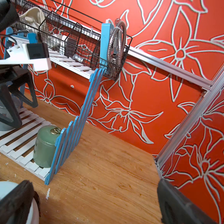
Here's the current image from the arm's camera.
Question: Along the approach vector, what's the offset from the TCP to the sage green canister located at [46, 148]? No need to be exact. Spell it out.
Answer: twenty centimetres

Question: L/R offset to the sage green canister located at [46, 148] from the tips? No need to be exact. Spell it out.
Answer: thirteen centimetres to the left

